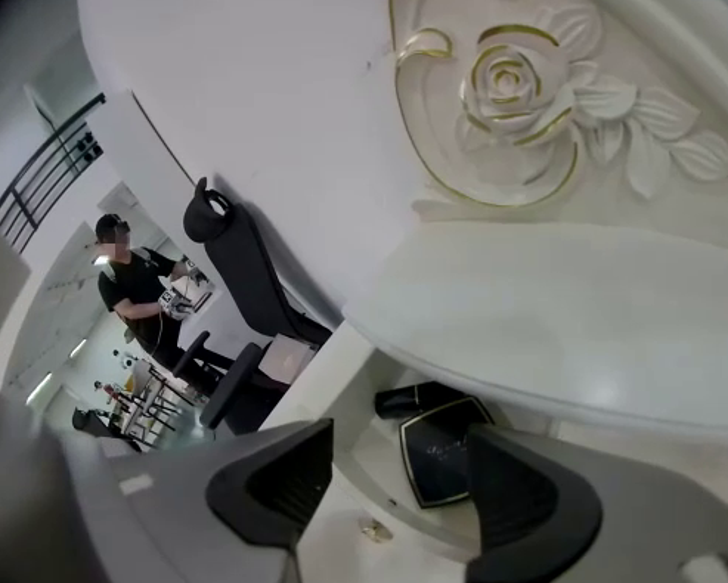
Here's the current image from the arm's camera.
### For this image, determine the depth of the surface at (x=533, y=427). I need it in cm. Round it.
roughly 11 cm

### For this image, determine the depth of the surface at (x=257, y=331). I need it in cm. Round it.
roughly 112 cm

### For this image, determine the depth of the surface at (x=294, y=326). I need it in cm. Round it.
roughly 84 cm

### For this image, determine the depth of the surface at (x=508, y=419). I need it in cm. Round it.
roughly 12 cm

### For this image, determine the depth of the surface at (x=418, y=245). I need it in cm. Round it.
roughly 20 cm

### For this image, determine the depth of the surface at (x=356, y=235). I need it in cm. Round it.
roughly 38 cm

